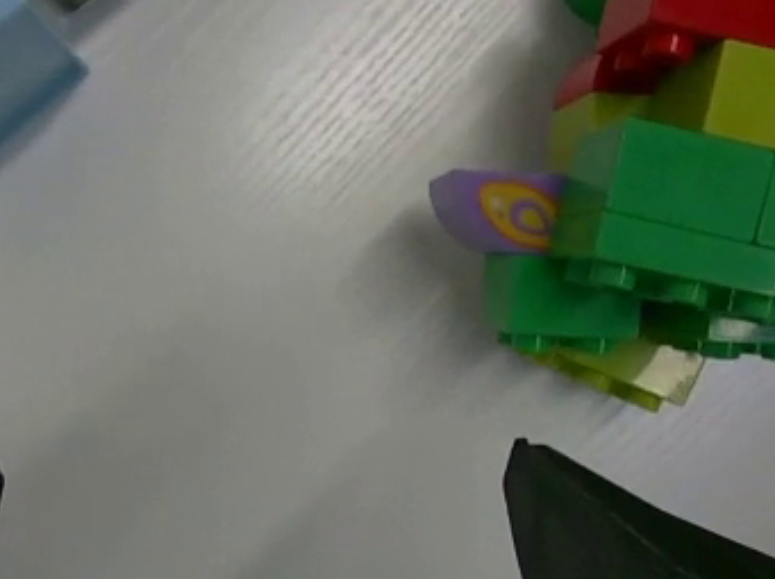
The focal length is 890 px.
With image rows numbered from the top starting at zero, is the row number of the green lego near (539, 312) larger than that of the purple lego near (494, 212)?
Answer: Yes
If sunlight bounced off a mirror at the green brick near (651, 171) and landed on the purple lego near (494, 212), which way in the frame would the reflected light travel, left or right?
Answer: Left
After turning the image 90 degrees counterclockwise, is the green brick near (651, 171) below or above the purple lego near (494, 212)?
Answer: Above
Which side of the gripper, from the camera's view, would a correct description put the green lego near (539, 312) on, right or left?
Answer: Right
